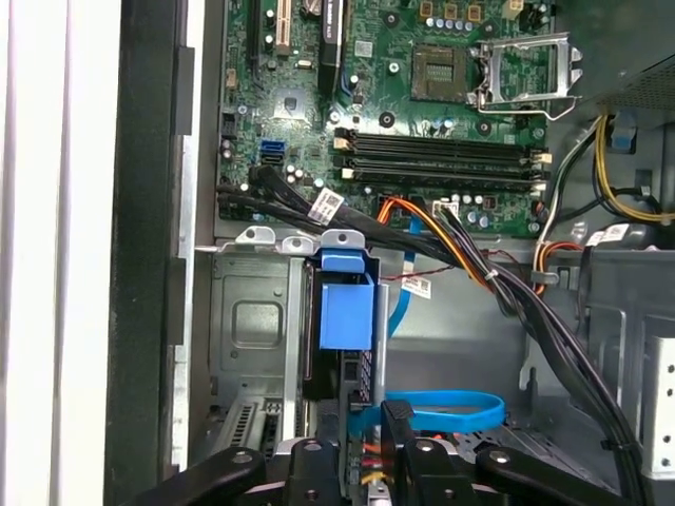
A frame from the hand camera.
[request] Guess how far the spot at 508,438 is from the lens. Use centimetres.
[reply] 30.0 cm
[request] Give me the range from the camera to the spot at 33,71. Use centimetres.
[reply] 30.9 cm
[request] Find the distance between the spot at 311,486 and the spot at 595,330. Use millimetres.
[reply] 240 mm
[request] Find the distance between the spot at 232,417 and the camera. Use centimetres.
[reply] 28.2 cm
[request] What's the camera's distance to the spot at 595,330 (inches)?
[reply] 10.3 in
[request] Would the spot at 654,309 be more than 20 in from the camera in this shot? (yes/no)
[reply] No
